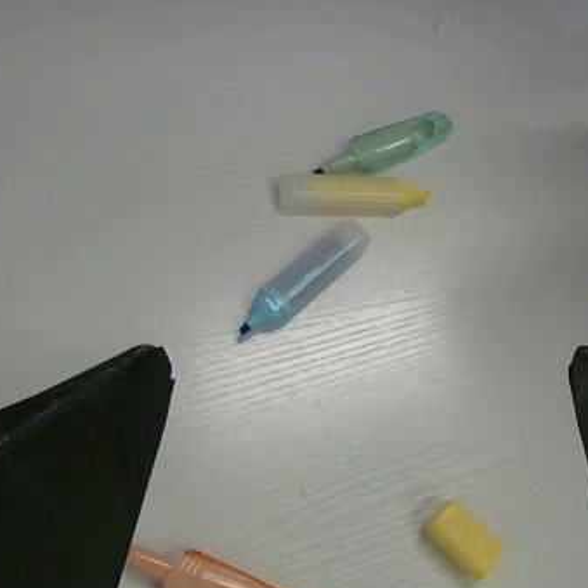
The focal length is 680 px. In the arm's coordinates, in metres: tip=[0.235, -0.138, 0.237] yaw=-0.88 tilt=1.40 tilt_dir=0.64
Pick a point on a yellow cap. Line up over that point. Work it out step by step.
Yellow cap: pixel (462, 538)
Where the gripper would land: (255, 525)
Gap right in the image ≈ 0.110 m
Gap up in the image ≈ -0.004 m
Image right, in the arm's axes = (cos(yaw), sin(yaw)) = (cos(-0.88), sin(-0.88)) = (0.637, -0.771)
Image up, in the arm's axes = (-sin(yaw), cos(yaw)) = (0.771, 0.637)
Move = gap right × image right + gap up × image up = 0.110 × (0.637, -0.771) + (-0.004) × (0.771, 0.637) = (0.067, -0.087) m
Goal = tip + move = (0.235, -0.138) + (0.067, -0.087) = (0.302, -0.225) m
Distance to move = √(0.067² + (-0.087)²) = 0.110 m
Lined up before moving (within 0.02 m)? 0.110 ≥ 0.02, so no
